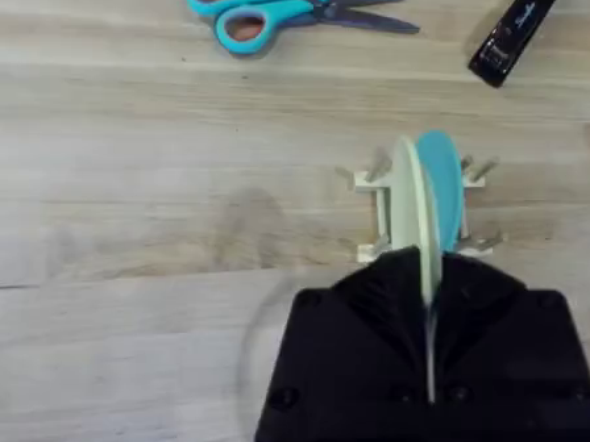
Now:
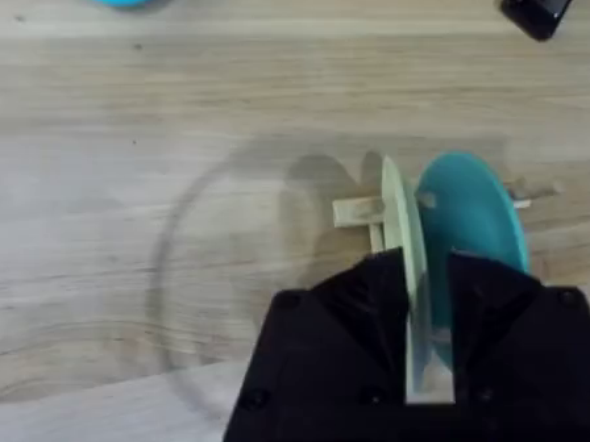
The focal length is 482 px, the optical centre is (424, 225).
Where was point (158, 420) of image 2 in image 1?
[231, 300]
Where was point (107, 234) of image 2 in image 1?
[214, 181]
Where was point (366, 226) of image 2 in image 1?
[375, 191]
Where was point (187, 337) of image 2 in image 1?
[255, 249]
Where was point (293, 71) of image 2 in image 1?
[333, 96]
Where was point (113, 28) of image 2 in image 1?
[232, 66]
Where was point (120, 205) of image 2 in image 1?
[224, 165]
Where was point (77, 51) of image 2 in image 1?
[210, 78]
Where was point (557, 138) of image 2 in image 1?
[507, 148]
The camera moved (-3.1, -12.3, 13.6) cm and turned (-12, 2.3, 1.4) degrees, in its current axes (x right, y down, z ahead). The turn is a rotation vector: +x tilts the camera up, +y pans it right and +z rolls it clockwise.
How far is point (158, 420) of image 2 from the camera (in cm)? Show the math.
In image 1: (231, 300)
Lens distortion: small
With the camera's turn undone = (231, 300) rotated by (12, -2.3, -1.4) degrees = (211, 204)
Parallax in y = 204 - 420 = -216 px
Pixels from centre = 204 - 225 = -21 px
Depth = (focal length × move down - pixels from centre × move ahead) / parallax = (482 × (-12.3) - (-21) × 13.6) / (-216) = (-5928.6 - (-285.6)) / (-216) = -5643 / (-216) = 26.1 cm
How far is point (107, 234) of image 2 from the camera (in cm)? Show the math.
In image 1: (214, 181)
Lens distortion: small
With the camera's turn undone = (214, 181) rotated by (12, -2.3, -1.4) degrees = (179, 80)
Parallax in y = 80 - 234 = -154 px
Pixels from centre = 80 - 225 = -145 px
Depth = (focal length × move down - pixels from centre × move ahead) / parallax = (482 × (-12.3) - (-145) × 13.6) / (-154) = (-5928.6 - (-1972)) / (-154) = -3956.6 / (-154) = 25.7 cm
